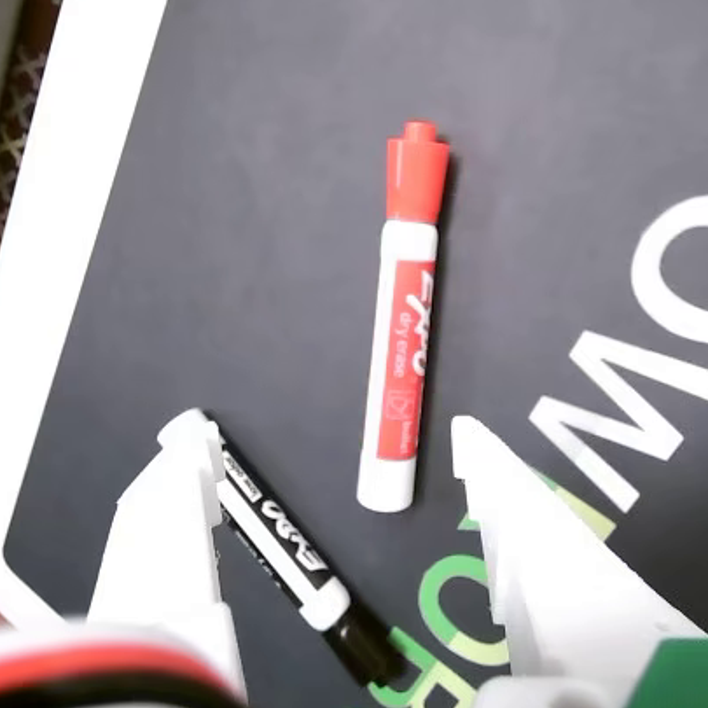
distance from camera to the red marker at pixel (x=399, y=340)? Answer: 16.4 cm.
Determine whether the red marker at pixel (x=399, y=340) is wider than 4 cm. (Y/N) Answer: N.
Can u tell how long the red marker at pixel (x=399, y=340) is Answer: 15.1 cm.
